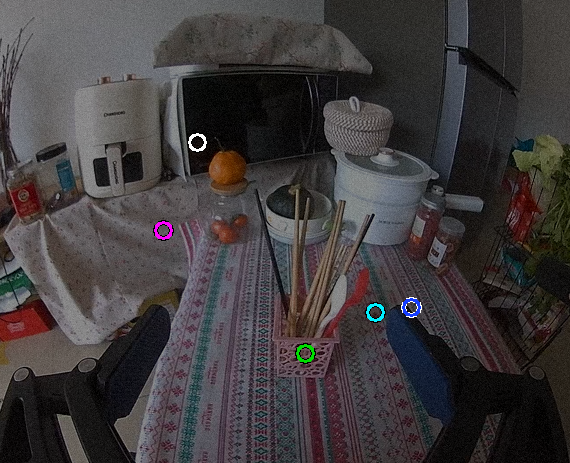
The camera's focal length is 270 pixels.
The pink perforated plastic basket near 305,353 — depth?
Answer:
Approximately 31.5 cm.
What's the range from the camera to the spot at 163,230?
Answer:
Looks like 69.2 cm.
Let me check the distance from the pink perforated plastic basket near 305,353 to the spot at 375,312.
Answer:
Estimated: 19.3 cm.
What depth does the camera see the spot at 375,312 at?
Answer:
45.2 cm or so.
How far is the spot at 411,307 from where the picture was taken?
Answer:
Somewhere near 45.7 cm.
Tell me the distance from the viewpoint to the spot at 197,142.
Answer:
The camera is 59.6 cm from the spot at 197,142.
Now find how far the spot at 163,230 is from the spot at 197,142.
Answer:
Around 26.1 cm, point to point.
